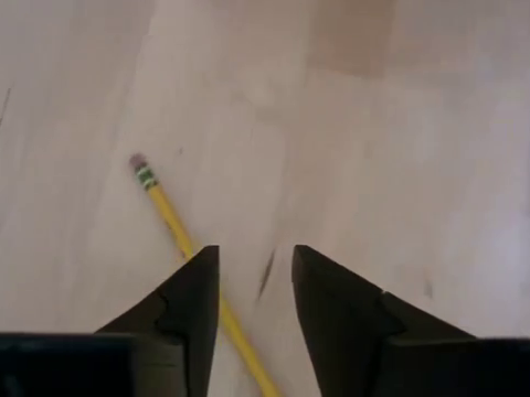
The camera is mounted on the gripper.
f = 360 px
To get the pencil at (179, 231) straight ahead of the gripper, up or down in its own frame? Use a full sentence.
To aim directly at the pencil at (179, 231), the end effector must shift, in its own frame, down.
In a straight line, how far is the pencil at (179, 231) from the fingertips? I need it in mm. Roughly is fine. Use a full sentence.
Measured from the fingertips, the pencil at (179, 231) is 80 millimetres away.
